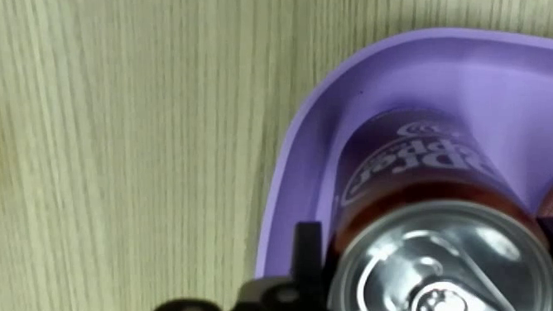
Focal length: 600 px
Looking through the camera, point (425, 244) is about 0.14 m away.
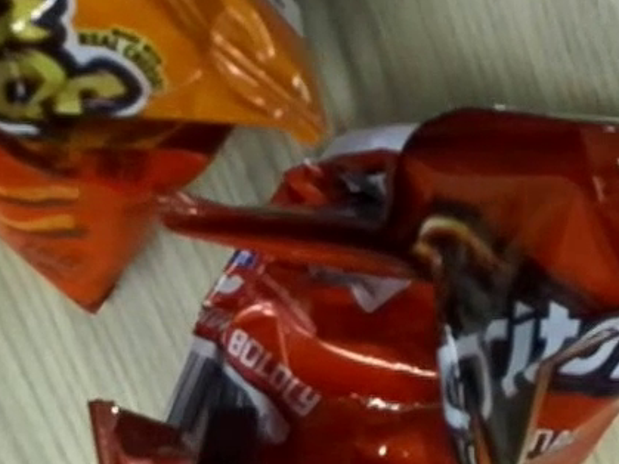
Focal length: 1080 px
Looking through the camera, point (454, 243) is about 0.16 m away.
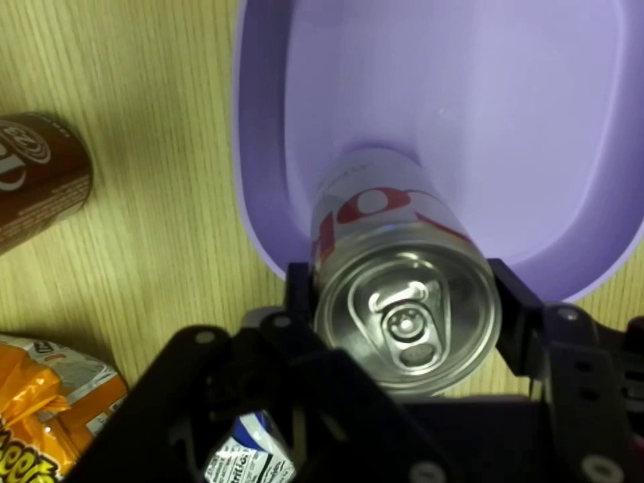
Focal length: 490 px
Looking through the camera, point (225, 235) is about 0.26 m away.
